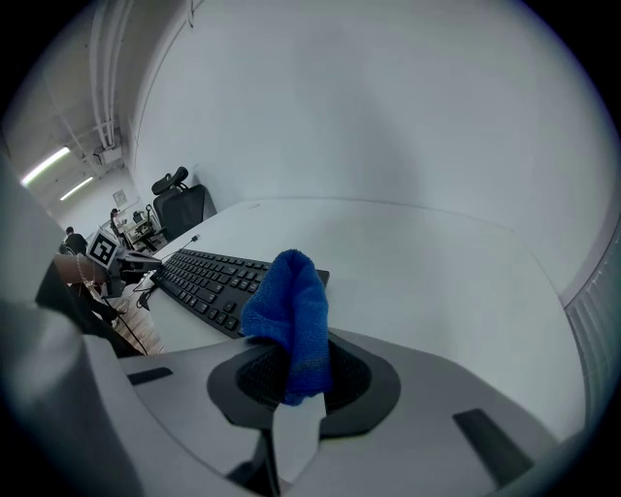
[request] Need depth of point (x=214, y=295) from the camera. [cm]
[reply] 19.8
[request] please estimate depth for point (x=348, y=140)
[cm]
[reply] 36.9
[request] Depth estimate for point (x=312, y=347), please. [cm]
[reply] 7.9
